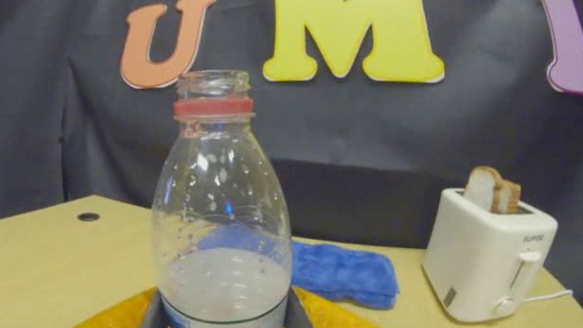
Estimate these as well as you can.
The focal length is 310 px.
Distance of the folded blue cloth near column 341, row 274 relative to pixel column 272, row 185?
approximately 39.0 cm
Depth estimate for the folded blue cloth near column 341, row 274, please.
approximately 45.0 cm
Looking at this photo, what's the depth of pixel column 365, row 146?
approximately 54.5 cm
Need the closer of pixel column 181, row 195 and pixel column 135, row 187 to the camera.
pixel column 181, row 195
Pixel column 450, row 28 from pixel column 181, row 195, distance?
approximately 57.9 cm
